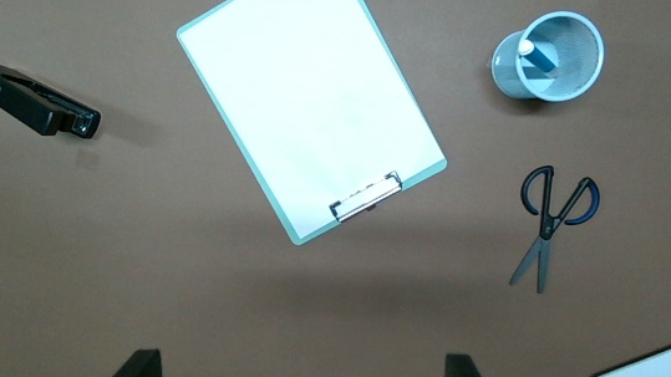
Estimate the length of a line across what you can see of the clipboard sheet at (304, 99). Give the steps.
Actual size ≈ 22.0 cm
Edge pixels: (235, 137), (390, 53)
Apparent size = sqrt((390 - 235)^2 + (137 - 53)^2) = 176 px
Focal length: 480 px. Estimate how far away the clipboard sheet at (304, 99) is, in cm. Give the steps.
Distance from the camera = focal length * actual size / apparent size = 480 * 22.0 / 176 = 60.0 cm
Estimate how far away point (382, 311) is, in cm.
63.3
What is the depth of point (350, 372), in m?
0.645
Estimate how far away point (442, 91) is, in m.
0.595
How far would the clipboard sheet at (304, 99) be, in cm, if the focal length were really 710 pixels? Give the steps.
Distance from the camera = focal length * actual size / apparent size = 710 * 22.0 / 176 = 88.8 cm
